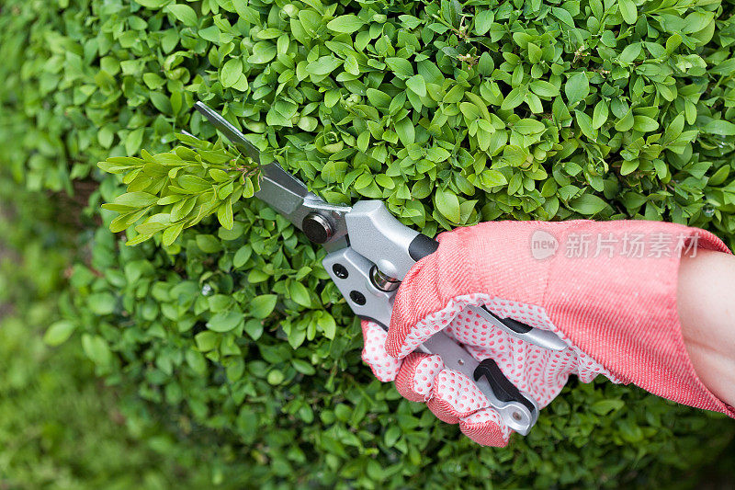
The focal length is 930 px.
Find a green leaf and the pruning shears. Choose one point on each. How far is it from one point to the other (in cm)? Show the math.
Green leaf: at (136, 199), depth: about 41.0 cm
Pruning shears: at (382, 270), depth: about 43.5 cm
Difference in the image plane: about 11.4 cm
Depth difference = 43.5 - 41.0 = 2.5 cm
Distance = sqrt(difference in the image plane^2 + depth difference^2) = sqrt(11.4^2 + 2.5^2) = 11.7 cm
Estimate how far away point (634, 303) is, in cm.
37.6
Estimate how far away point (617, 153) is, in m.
0.451
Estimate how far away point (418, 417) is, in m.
0.516
